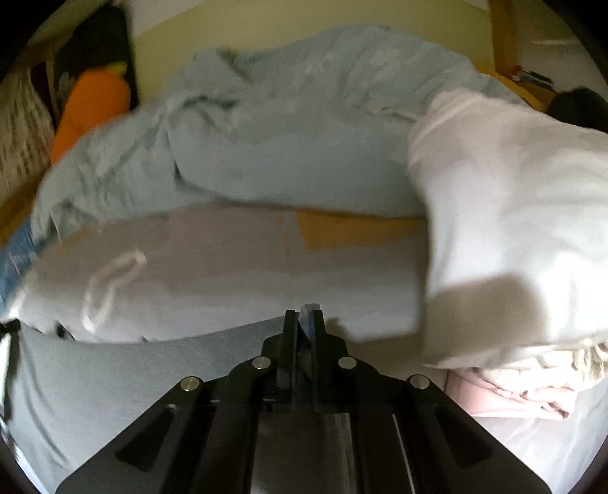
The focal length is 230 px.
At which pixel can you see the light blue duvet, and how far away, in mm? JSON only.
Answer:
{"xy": [285, 133], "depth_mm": 253}

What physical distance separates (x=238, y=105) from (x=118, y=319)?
0.354m

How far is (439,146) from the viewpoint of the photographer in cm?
9.4

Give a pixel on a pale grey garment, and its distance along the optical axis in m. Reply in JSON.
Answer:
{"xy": [228, 266], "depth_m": 0.223}

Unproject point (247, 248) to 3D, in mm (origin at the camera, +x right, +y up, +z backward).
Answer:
(-58, 8, -238)

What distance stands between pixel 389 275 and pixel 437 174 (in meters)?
0.112

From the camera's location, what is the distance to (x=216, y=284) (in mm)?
208

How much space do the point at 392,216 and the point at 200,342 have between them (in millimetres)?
224

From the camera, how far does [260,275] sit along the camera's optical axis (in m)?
0.208

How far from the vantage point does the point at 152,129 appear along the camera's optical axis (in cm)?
34.6

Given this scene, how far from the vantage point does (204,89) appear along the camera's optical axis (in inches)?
13.25

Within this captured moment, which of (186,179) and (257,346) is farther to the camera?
(186,179)

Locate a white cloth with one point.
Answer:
[513, 209]

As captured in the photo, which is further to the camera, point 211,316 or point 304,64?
point 304,64

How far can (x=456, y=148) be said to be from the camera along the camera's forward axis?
0.283 feet

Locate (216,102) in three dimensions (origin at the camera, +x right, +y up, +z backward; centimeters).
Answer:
(-15.2, 26.9, -32.4)

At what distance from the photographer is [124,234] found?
317 millimetres

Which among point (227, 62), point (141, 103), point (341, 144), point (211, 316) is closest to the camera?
point (211, 316)

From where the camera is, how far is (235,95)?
349mm

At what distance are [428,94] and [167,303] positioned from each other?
0.476 m
